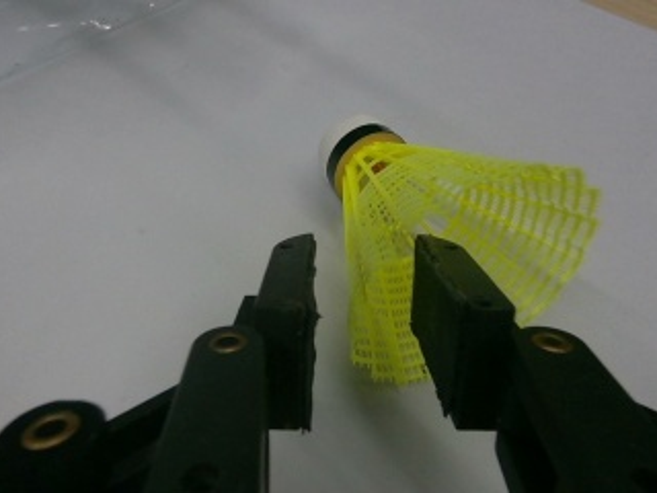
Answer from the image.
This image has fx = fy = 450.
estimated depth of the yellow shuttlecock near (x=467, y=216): 12cm.
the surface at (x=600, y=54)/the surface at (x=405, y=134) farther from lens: The surface at (x=600, y=54).
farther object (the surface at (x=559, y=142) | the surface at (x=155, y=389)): The surface at (x=559, y=142).
